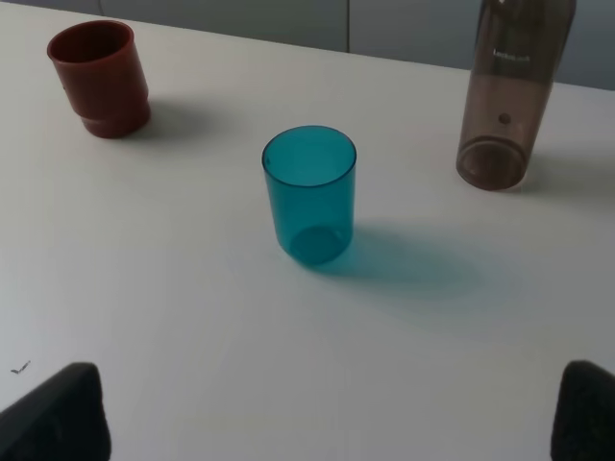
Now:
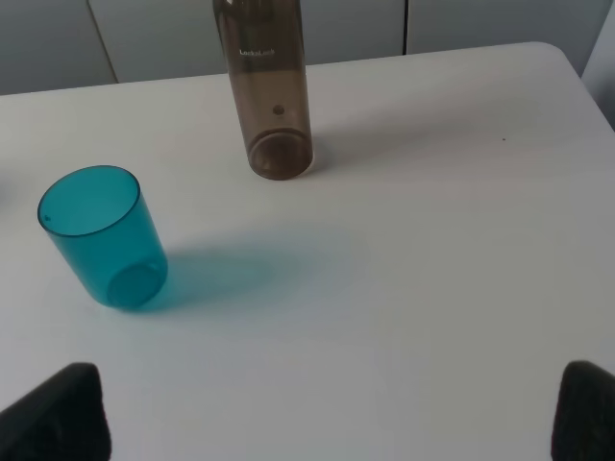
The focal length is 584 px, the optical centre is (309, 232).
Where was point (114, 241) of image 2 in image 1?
[318, 200]
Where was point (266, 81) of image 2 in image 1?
[508, 87]
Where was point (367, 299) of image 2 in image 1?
[541, 338]
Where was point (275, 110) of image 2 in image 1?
[501, 118]
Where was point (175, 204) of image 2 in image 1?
[373, 181]
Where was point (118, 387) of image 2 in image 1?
[278, 331]
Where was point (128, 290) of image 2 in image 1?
[311, 248]
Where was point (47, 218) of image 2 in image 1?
[268, 160]
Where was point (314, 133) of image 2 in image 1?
[534, 152]
